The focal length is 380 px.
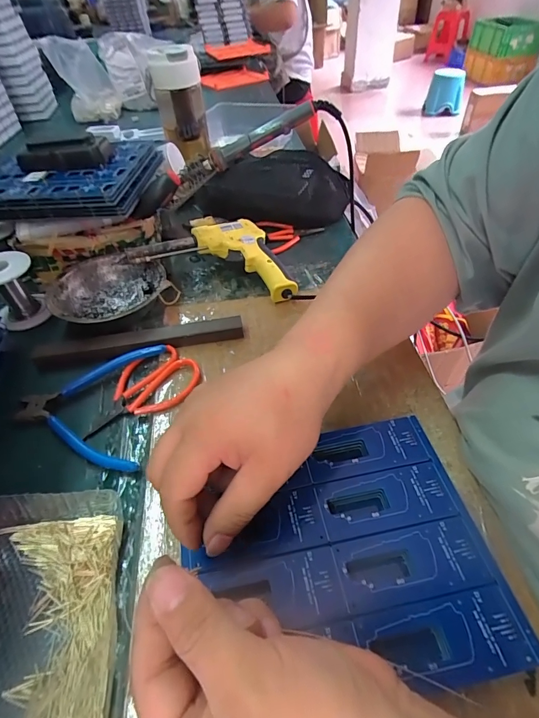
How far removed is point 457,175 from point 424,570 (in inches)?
11.10

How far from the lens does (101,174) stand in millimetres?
443

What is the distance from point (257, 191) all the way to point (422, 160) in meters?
1.537

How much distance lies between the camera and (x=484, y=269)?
0.318 metres

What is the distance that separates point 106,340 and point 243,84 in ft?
3.759

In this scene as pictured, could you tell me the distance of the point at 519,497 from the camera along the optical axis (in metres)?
0.235

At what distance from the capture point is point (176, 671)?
0.161 meters

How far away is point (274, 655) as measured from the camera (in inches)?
5.87

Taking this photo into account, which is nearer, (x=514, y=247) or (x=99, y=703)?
(x=99, y=703)

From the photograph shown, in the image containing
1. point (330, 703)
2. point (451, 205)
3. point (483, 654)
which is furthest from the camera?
point (451, 205)

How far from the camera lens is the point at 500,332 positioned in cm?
33.9

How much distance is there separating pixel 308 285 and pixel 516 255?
0.231 metres

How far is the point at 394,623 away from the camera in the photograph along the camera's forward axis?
0.219 meters

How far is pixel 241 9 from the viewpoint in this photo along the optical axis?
4.381 ft

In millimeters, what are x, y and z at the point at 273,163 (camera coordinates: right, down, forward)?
(7, -317, 623)

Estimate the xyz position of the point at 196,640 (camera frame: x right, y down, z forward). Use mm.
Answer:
(-29, 112, 153)

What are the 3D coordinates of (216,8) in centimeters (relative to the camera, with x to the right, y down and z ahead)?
(-17.6, -115.9, 127.1)

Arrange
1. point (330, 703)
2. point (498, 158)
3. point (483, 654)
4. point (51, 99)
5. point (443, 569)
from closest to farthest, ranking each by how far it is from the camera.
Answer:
point (330, 703)
point (483, 654)
point (443, 569)
point (498, 158)
point (51, 99)

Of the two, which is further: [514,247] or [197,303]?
[197,303]

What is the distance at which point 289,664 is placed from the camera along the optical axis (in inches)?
5.74

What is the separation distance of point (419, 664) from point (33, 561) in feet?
0.833

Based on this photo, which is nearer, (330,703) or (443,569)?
(330,703)

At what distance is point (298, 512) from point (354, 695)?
0.415ft
